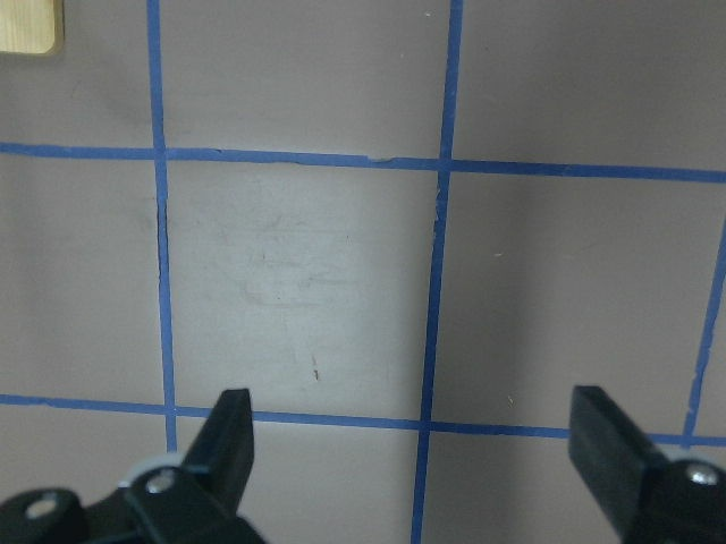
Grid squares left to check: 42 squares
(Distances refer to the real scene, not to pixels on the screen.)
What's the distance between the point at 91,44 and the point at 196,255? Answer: 18.9 cm
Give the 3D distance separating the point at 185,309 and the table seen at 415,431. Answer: 23.8 cm
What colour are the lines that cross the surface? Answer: The lines are blue.
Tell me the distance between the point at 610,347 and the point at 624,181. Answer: 14.5 cm
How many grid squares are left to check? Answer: There are 42 squares left to check.
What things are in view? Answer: A flat surface with grid lines, dark gripper fingers, and part of a pale yellowish item with a rounded corner.
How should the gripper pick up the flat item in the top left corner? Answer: Move over to it first, then close the fingers gently on its opposite edges.
